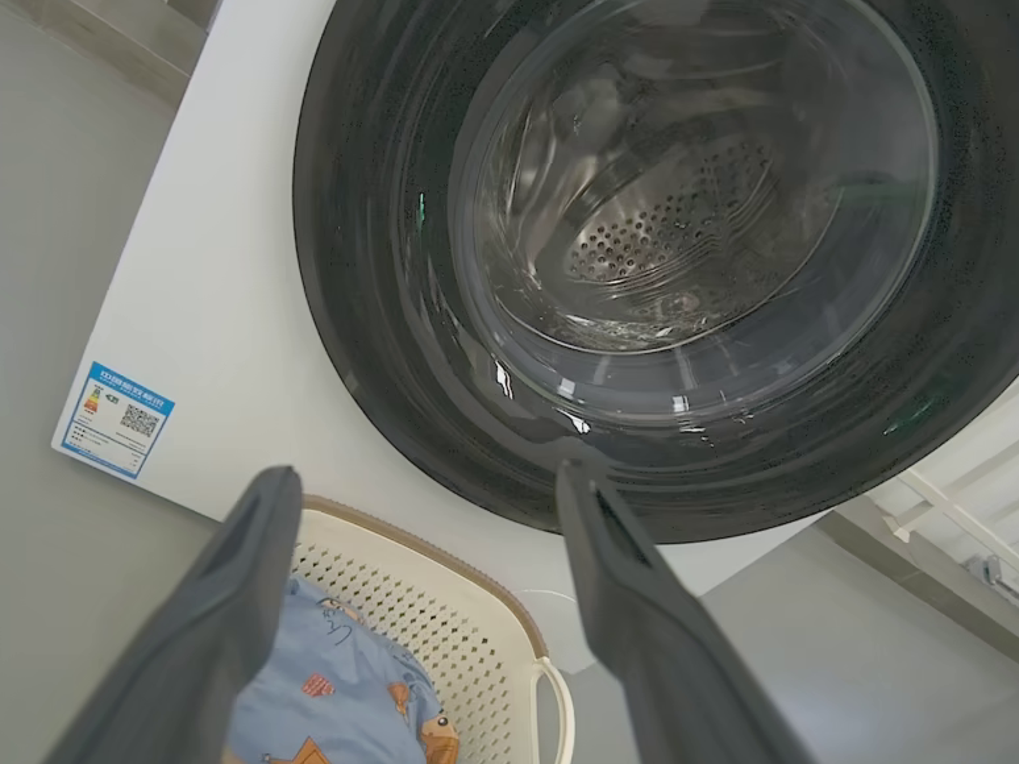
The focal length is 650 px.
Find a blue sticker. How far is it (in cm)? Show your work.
Location: (111, 435)
Opposite edges: (78, 404), (156, 439)
Span in the image = sqrt((156 - 78)^2 + (439 - 404)^2) = 85 px
Real span ≈ 6.5 cm
Depth = focal length * real span / span in the image = 650 * 6.5 / 85 = 49.7 cm
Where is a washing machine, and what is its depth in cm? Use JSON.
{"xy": [643, 189], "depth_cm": 43.8}
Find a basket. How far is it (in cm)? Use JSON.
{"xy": [427, 600], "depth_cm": 58.7}
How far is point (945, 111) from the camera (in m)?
0.35
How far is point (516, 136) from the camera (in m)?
0.40
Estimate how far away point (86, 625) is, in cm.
48.1
